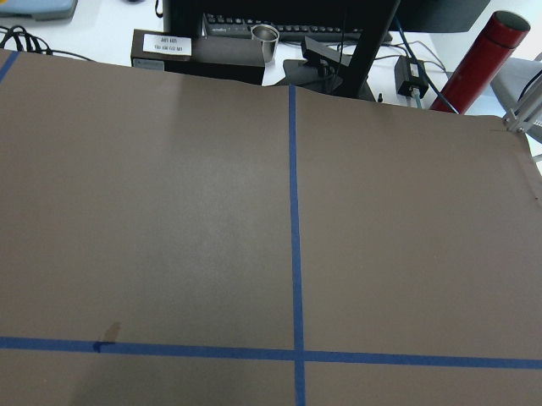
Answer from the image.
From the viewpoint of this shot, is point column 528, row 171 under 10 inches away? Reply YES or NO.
NO
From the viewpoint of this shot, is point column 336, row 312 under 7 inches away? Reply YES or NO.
NO
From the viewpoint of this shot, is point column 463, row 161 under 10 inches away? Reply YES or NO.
NO
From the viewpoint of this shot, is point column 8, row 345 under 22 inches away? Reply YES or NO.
YES
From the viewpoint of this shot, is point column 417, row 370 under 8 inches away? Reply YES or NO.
NO
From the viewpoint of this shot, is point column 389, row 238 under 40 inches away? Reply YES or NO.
YES
